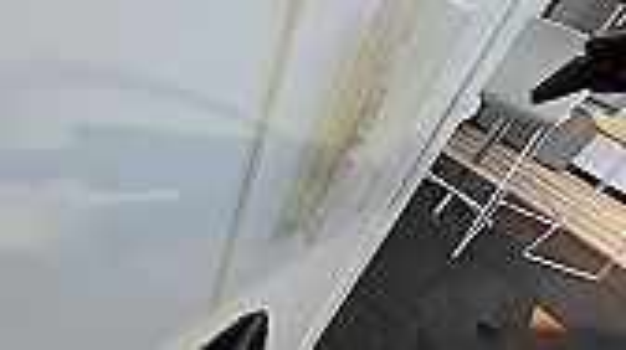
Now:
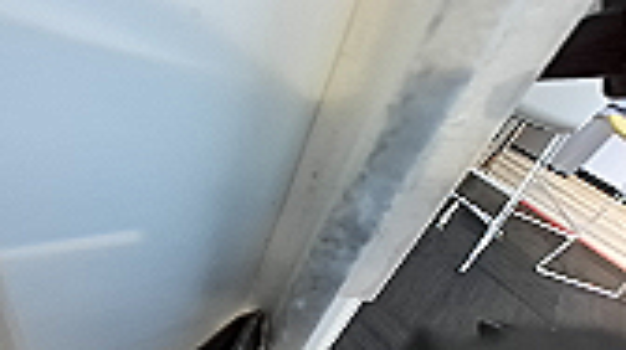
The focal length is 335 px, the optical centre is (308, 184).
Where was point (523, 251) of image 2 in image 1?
[511, 238]
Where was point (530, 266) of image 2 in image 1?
[517, 251]
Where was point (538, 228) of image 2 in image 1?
[524, 217]
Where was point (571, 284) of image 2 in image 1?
[558, 269]
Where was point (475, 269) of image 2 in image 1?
[467, 255]
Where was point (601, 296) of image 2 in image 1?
[586, 280]
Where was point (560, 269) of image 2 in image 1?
[546, 254]
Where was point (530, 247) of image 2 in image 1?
[519, 235]
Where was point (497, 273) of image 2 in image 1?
[487, 258]
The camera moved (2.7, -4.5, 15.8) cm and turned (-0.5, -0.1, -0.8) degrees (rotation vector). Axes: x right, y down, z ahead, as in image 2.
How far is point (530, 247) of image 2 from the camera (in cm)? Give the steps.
In image 1: (519, 235)
Lens distortion: small
With the camera's turn undone = (519, 235) rotated by (0.5, 0.1, 0.8) degrees = (519, 235)
Parallax in y = 235 - 247 = -12 px
Pixels from centre = 235 - 184 = 51 px
Depth = (focal length * move down - pixels from centre * move ahead) / parallax = (335 * (-4.5) - 51 * 15.8) / (-12) = (-1507.5 - 805.8) / (-12) = -2313.3 / (-12) = 192.8 cm
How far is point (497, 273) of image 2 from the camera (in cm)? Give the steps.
In image 1: (487, 258)
Lens distortion: small
With the camera's turn undone = (487, 258) rotated by (0.5, 0.1, 0.8) degrees = (486, 257)
Parallax in y = 257 - 273 = -16 px
Pixels from centre = 257 - 184 = 73 px
Depth = (focal length * move down - pixels from centre * move ahead) / parallax = (335 * (-4.5) - 73 * 15.8) / (-16) = (-1507.5 - 1153.4) / (-16) = -2660.9 / (-16) = 166.3 cm
